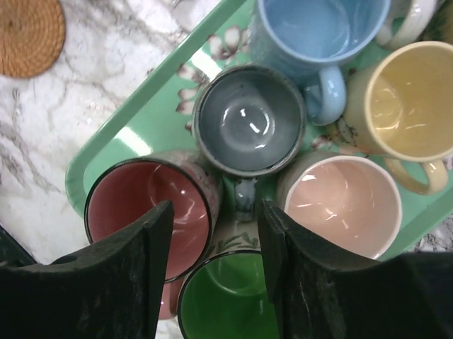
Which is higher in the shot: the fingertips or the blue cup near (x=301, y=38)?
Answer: the blue cup near (x=301, y=38)
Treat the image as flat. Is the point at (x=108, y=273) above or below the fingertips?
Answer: below
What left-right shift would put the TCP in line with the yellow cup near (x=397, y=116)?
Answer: right 17.7cm
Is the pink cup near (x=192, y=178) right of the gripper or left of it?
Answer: left
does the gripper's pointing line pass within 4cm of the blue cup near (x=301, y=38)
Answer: no
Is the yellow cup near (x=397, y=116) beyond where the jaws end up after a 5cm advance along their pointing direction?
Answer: yes
